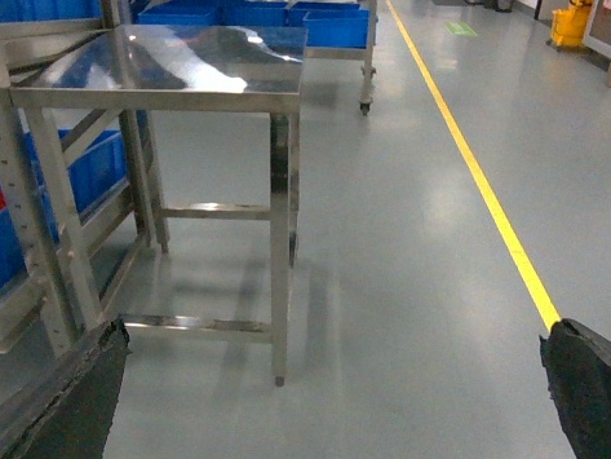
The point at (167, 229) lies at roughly 1.83 metres from the camera.
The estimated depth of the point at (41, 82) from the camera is 0.98 metres.
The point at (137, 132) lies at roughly 1.60 metres from the camera.
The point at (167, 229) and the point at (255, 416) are 0.80 metres apart.
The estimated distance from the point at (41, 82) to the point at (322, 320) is 1.01 metres.
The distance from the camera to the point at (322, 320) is 1.60 metres.
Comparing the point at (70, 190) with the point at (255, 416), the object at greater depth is the point at (255, 416).
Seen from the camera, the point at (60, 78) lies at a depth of 1.00 metres.
